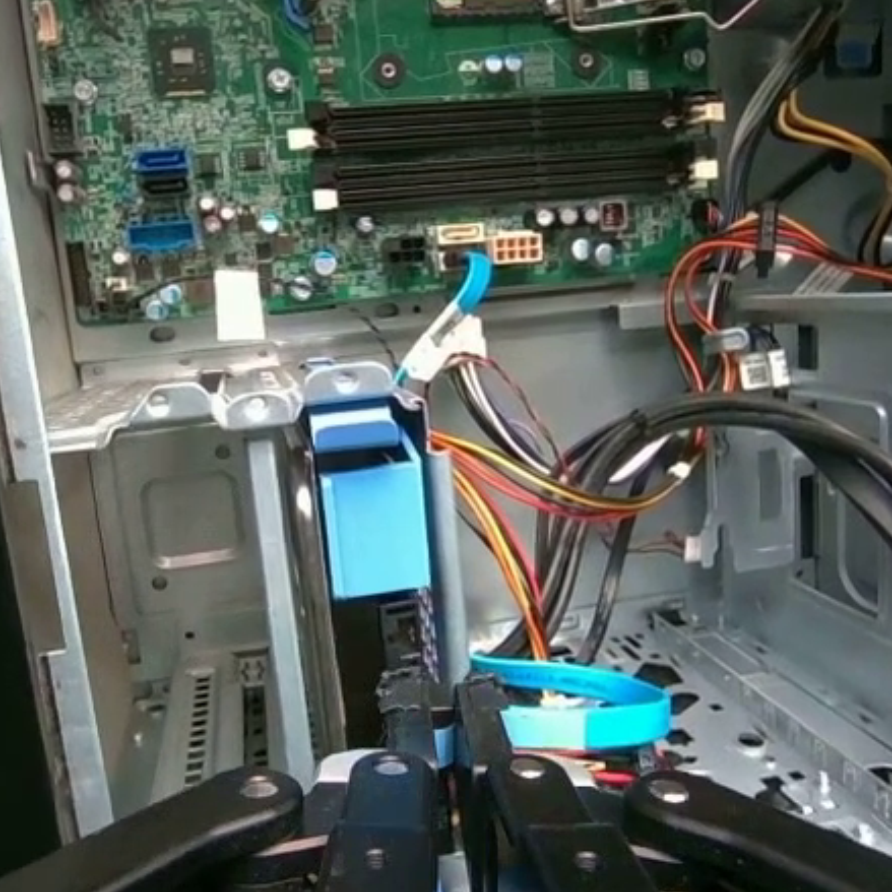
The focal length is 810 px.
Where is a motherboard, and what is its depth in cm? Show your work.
Position in the image: (332, 108)
Edges: (44, 124), (710, 99)
Size in the image = sqrt((710 - 44)**2 + (124 - 99)**2) = 666 px
Actual size ~ 23.7 cm
Depth = focal length * actual size / size in the image = 810 * 23.7 / 666 = 28.8 cm
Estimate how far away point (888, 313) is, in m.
0.238
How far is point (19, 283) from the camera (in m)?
0.138
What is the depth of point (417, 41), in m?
0.290
